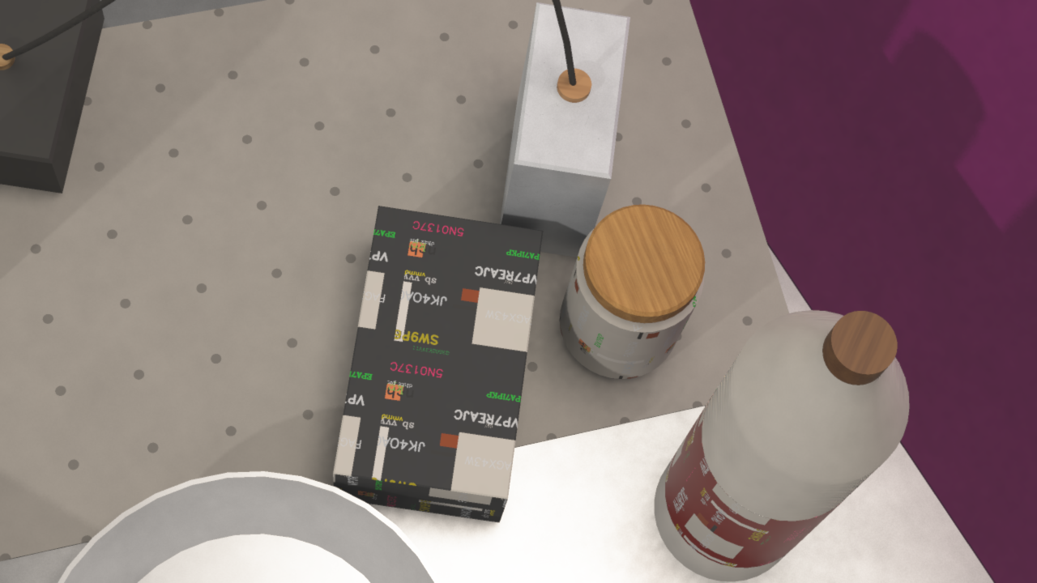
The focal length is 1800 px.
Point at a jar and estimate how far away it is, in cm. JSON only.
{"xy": [632, 291], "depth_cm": 101.4}
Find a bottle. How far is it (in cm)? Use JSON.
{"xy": [783, 441], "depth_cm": 85.1}
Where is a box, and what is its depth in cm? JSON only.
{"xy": [438, 364], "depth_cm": 104.4}
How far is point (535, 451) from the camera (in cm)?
109.4
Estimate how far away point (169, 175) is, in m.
1.134
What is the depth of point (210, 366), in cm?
109.3
